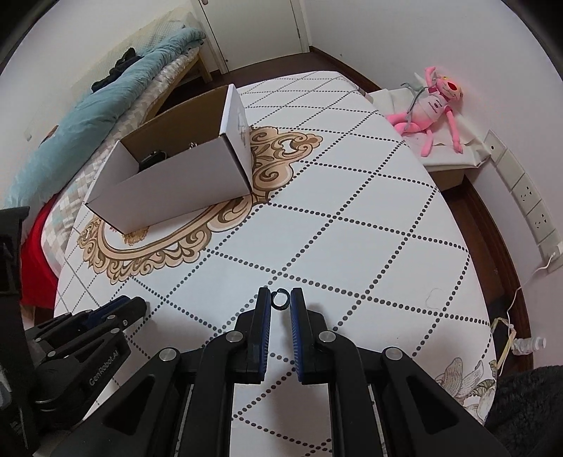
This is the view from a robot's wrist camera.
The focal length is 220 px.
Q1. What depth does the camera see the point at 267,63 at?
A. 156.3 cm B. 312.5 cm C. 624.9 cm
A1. A

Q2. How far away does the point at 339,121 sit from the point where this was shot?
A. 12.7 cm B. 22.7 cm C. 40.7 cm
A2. B

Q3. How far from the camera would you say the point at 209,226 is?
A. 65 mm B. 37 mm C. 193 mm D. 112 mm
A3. C

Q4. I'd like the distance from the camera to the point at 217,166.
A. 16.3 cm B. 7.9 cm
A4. A

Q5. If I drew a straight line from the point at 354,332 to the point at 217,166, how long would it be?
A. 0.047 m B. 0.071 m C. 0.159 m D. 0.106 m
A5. C

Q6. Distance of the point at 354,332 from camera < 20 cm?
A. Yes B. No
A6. A

